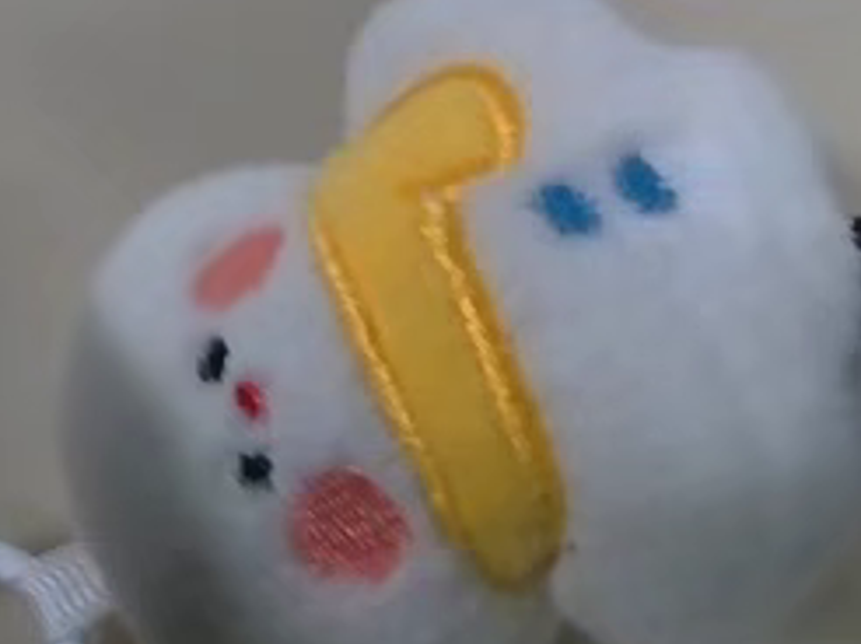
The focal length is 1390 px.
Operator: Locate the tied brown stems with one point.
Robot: I don't see any tied brown stems in this image.
